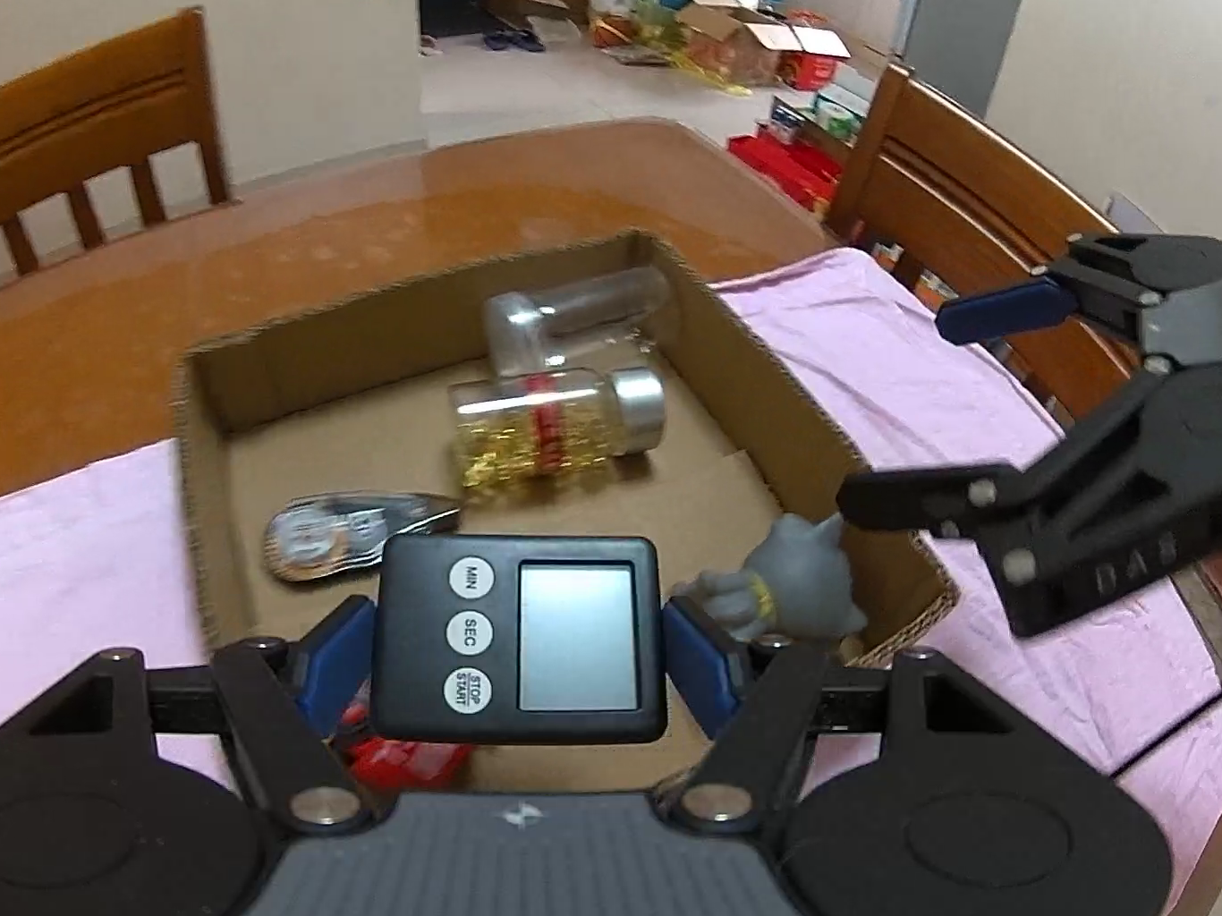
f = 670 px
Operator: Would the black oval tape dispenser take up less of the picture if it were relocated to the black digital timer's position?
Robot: no
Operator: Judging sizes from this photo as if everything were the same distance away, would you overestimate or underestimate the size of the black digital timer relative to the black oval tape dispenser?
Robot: overestimate
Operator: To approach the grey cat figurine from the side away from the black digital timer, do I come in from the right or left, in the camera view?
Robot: right
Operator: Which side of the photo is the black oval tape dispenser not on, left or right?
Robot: right
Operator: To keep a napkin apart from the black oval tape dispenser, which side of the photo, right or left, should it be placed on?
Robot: right
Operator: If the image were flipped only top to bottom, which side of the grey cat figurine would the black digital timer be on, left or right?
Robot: left
